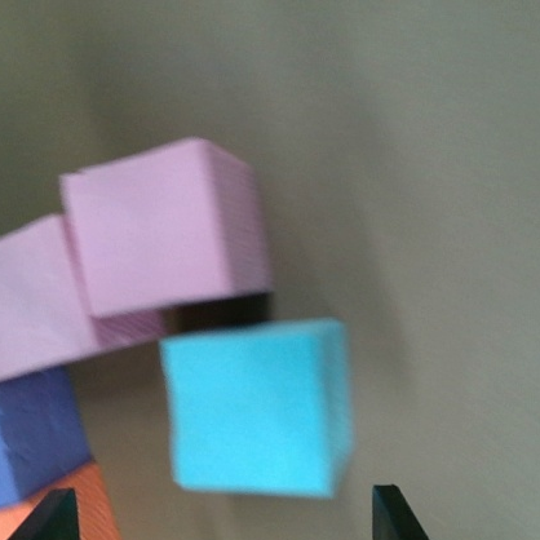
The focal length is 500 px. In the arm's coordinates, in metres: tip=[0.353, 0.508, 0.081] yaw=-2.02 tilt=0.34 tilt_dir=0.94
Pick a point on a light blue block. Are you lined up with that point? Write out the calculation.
Light blue block: pixel (256, 408)
Where the gripper would land: (253, 465)
Error right in the picture ≈ 0.002 m
Error up in the picture ≈ 0.022 m
Picture right, in the arm's axes = (cos(yaw), sin(yaw)) = (cos(-2.02), sin(-2.02)) = (-0.434, -0.901)
Picture up, in the arm's axes = (-sin(yaw), cos(yaw)) = (0.901, -0.434)
Move = error right × picture right + error up × picture up = 0.002 × (-0.434, -0.901) + 0.022 × (0.901, -0.434) = (0.019, -0.011) m
Goal = tip + move = (0.353, 0.508) + (0.019, -0.011) = (0.372, 0.497) m
Length of the move = √(0.019² + (-0.011)²) = 0.022 m
Lined up (within 0.02 m)? 0.022 ≥ 0.02, so no
